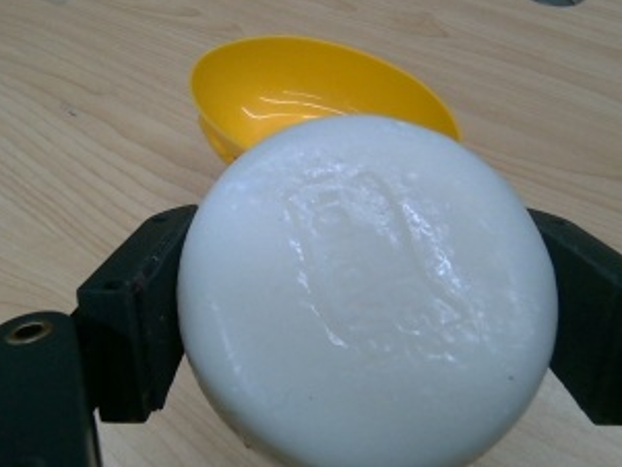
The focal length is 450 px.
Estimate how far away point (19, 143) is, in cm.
26.3
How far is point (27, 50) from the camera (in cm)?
30.6
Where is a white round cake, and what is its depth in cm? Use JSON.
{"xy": [366, 288], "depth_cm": 6.1}
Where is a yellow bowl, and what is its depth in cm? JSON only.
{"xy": [271, 81], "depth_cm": 22.3}
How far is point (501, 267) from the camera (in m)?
0.062
